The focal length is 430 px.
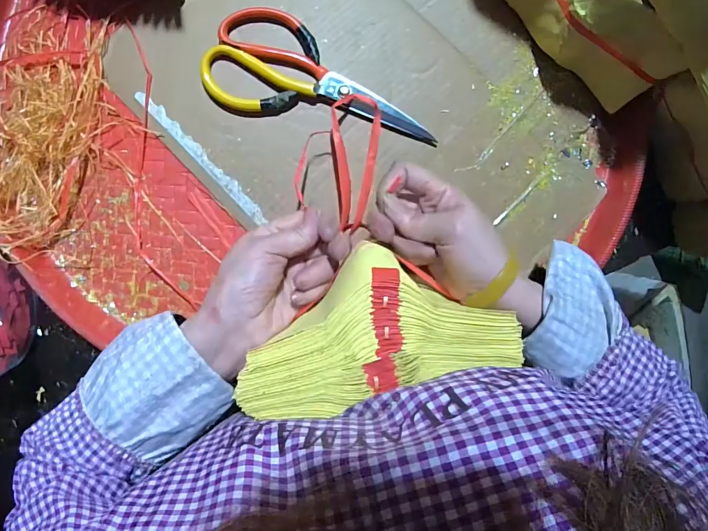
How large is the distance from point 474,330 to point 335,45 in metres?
0.280

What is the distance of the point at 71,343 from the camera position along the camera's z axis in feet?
1.274

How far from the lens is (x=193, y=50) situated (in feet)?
1.166

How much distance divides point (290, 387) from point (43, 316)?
1.034 feet

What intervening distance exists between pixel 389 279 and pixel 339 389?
7.5cm

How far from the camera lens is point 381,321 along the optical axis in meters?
0.262

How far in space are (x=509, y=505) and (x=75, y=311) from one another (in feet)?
1.383

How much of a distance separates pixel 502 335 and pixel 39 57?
518 millimetres

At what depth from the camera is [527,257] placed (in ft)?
1.294

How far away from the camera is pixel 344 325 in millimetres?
259

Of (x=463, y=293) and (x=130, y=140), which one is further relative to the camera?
(x=130, y=140)

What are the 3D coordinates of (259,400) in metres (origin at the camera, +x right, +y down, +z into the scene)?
(-0.058, 0.086, 0.261)

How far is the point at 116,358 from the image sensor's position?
0.919ft

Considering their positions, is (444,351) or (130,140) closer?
(444,351)

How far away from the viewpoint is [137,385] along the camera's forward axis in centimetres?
26.9

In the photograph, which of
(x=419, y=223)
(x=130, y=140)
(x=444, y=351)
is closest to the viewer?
(x=444, y=351)

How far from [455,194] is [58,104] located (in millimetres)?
382

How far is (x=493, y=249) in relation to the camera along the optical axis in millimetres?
283

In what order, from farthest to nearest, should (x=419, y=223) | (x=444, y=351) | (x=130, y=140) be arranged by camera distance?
(x=130, y=140)
(x=419, y=223)
(x=444, y=351)

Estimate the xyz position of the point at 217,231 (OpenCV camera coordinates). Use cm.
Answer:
(-12.4, -3.2, 38.1)

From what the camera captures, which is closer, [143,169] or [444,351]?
[444,351]

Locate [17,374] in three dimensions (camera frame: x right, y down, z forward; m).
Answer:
(-0.389, 0.127, 0.380)

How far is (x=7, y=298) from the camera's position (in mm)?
363
